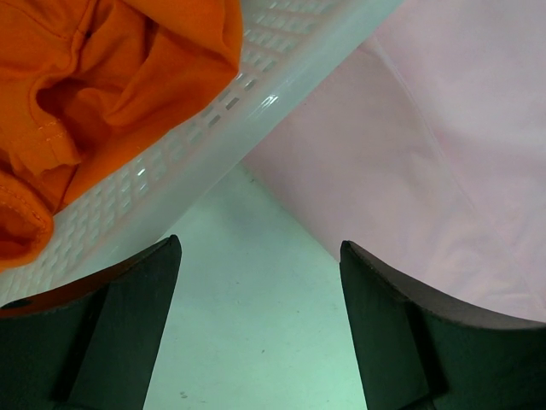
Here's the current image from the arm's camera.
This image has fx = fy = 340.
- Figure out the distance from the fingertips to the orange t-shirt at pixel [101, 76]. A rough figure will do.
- Distance from the claw tips to the orange t-shirt is estimated at 0.11 m.
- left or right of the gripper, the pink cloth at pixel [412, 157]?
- Compared with the jaws, the pink cloth is off to the right.
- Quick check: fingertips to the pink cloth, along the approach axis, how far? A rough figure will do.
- Along the gripper's pointing direction, the pink cloth lies ahead of the fingertips by 0.12 m.
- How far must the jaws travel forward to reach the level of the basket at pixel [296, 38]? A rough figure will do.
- The approach depth from the fingertips to the basket is about 0.05 m.
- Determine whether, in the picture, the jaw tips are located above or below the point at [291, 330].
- The jaw tips appear above the point at [291, 330] in the picture.
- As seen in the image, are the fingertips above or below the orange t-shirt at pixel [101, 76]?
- The fingertips appear below the orange t-shirt at pixel [101, 76] in the image.
